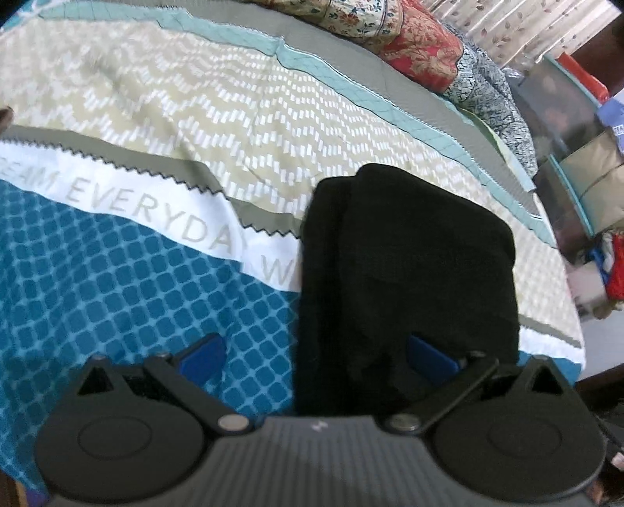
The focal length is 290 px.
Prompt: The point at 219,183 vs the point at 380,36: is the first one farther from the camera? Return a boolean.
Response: False

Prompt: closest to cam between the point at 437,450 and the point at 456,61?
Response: The point at 437,450

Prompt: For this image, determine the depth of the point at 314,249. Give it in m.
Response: 0.198 meters

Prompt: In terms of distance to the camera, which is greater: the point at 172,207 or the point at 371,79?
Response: The point at 371,79

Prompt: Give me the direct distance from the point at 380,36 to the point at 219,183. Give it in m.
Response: 0.598 meters

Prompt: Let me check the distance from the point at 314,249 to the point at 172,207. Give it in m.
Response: 0.100 meters

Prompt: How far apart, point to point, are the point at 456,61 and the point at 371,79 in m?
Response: 0.351 meters

